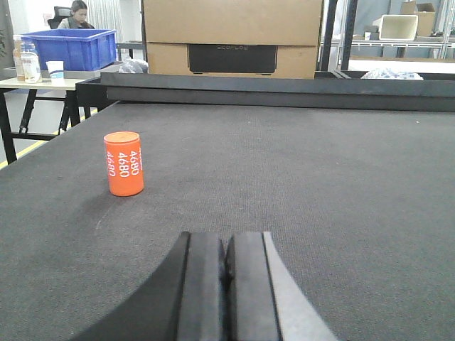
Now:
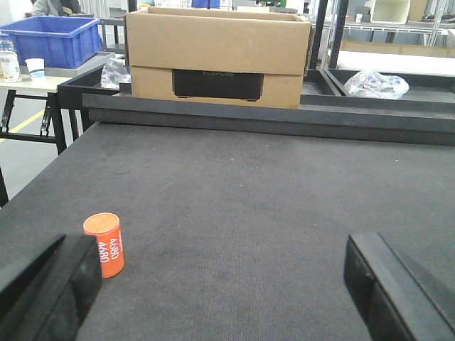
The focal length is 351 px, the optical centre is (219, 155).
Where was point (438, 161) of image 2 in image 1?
out of view
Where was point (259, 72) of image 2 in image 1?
[273, 44]
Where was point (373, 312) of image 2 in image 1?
on the gripper
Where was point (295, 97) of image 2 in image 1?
[310, 71]
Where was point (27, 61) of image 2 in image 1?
[47, 63]
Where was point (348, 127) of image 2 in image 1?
[365, 95]
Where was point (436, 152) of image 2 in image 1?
out of view
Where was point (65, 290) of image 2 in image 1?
on the gripper
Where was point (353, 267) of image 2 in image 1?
on the gripper
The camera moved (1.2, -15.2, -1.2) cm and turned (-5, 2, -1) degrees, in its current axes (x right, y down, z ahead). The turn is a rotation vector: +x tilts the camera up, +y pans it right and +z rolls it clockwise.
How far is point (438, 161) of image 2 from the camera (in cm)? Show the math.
In image 1: out of view, so can't triangulate
Depth ~ 82.6 cm
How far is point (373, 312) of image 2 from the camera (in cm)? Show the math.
In image 1: it moves with the camera, so can't triangulate
Depth ~ 8.6 cm
